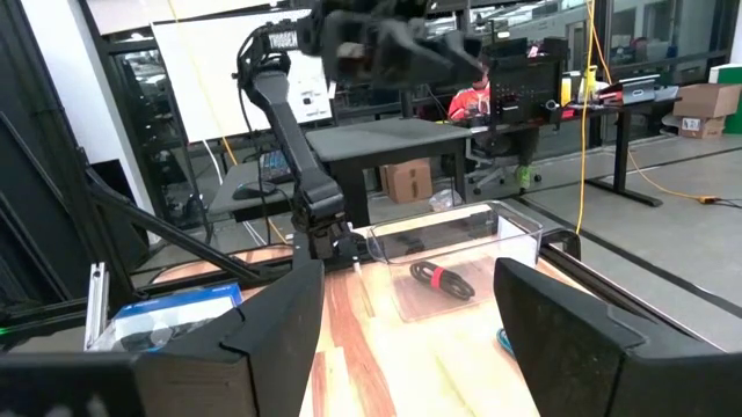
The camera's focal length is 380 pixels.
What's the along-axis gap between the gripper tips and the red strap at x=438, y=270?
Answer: 13.8in
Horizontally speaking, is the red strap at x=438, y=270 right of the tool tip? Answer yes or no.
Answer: Yes
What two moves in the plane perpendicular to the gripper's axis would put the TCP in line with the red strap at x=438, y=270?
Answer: Right: 2.7in / down: 8.0in
